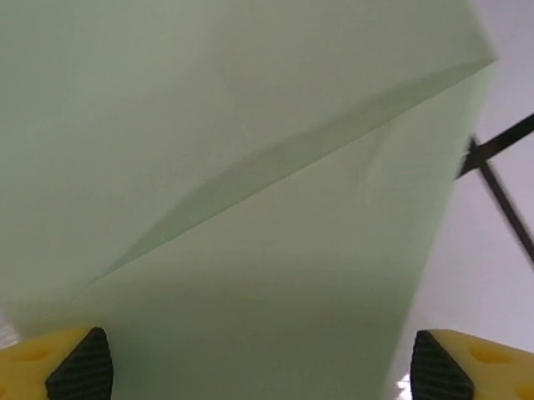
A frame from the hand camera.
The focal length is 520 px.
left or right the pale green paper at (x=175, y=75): left
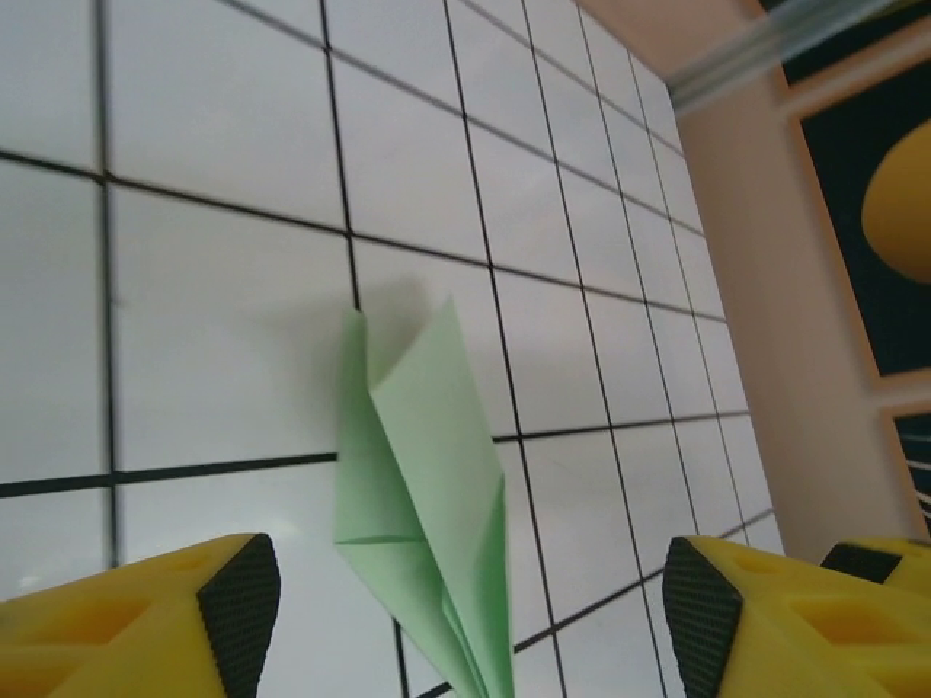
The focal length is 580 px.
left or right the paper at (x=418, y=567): left
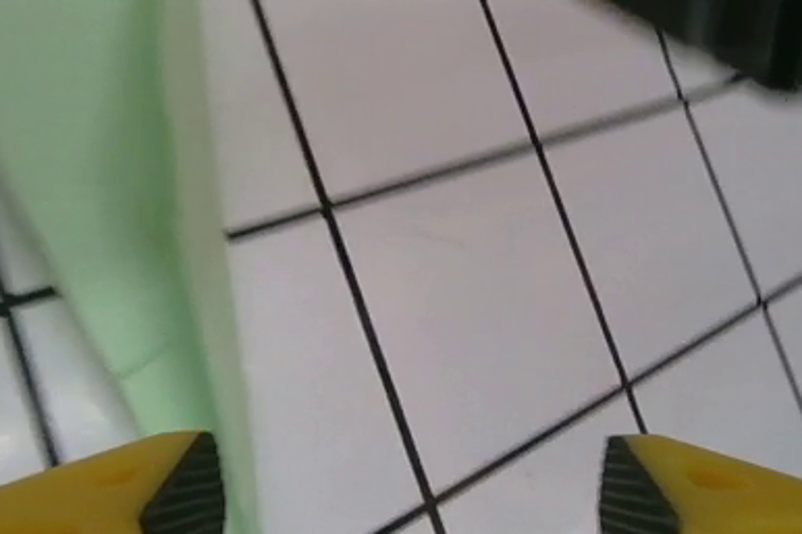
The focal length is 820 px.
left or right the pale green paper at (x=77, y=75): left
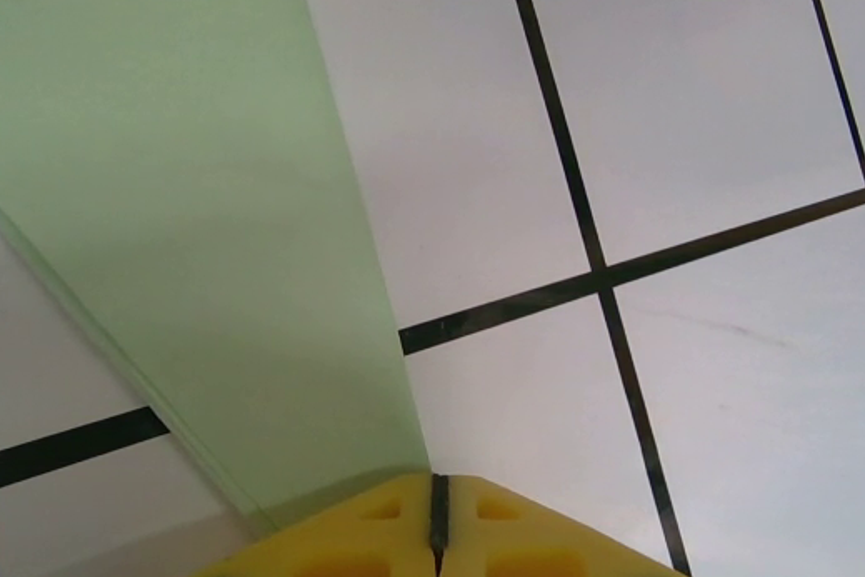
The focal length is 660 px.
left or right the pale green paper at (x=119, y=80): left
